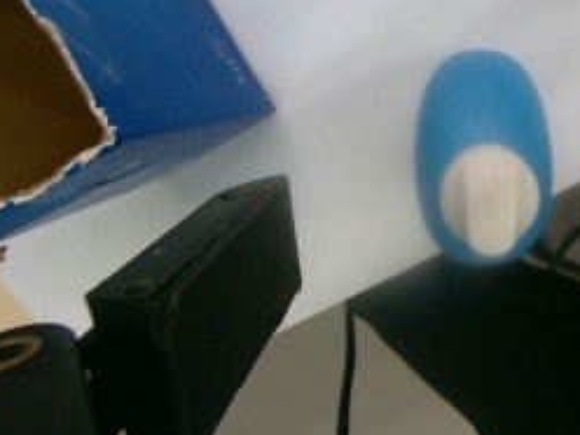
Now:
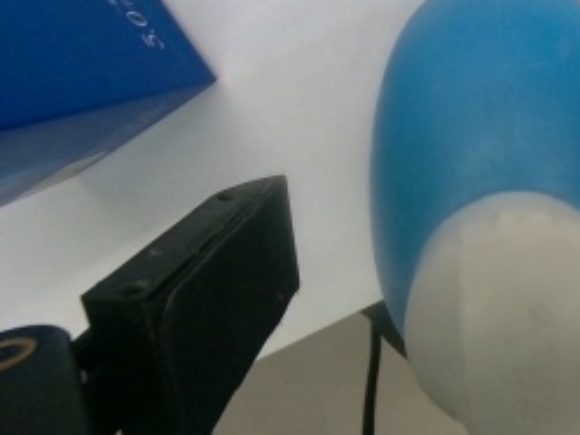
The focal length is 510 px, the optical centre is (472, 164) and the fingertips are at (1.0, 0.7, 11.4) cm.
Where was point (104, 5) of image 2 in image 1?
[213, 56]
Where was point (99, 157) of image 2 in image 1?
[185, 164]
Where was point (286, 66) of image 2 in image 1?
[327, 102]
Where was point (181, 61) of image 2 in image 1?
[254, 96]
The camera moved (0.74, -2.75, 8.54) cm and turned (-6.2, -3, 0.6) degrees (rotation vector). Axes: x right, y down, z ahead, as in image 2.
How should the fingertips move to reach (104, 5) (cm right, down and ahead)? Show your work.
Same point in image 1: (213, 56)
Lens distortion: small
With the camera's turn undone = (213, 56) rotated by (6.2, 3, -0.6) degrees = (238, 3)
Disparity in x = 238 - 104 = 134 px
Pixels from centre = 238 - 472 = -234 px
Depth = (focal length * move right - pixels from centre * move ahead) / disparity = (510 * 0.74 - (-234) * 8.54) / 134 = (377.4 - (-1998.36)) / 134 = 2375.76 / 134 = 17.7 cm
Right of the camera ≈ -12.9 cm
Down from the camera ≈ -5.6 cm
From the fingertips = (right, down, depth) - fingertips = (-12.9, -5.6, 17.7) - (1.0, 0.7, 11.4) = (-13.9, -6.3, 6.3) cm
If I closed now, would that point be between the fingertips? no
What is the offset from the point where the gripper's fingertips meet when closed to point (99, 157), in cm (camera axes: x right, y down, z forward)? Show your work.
Same point in image 1: (185, 164)
Lens distortion: small
With the camera's turn undone = (185, 164) rotated by (6.2, 3, -0.6) degrees = (217, 112)
Disparity in x = 217 - 99 = 118 px
Pixels from centre = 217 - 472 = -255 px
Depth = (focal length * move right - pixels from centre * move ahead) / disparity = (510 * 0.74 - (-255) * 8.54) / 118 = (377.4 - (-2177.7)) / 118 = 2555.1 / 118 = 21.7 cm
Right of the camera ≈ -16.1 cm
Down from the camera ≈ -0.3 cm
From the fingertips = (right, down, depth) - fingertips = (-16.1, -0.3, 21.7) - (1.0, 0.7, 11.4) = (-17.1, -1.0, 10.3) cm
If I closed now, would that point be between the fingertips? no
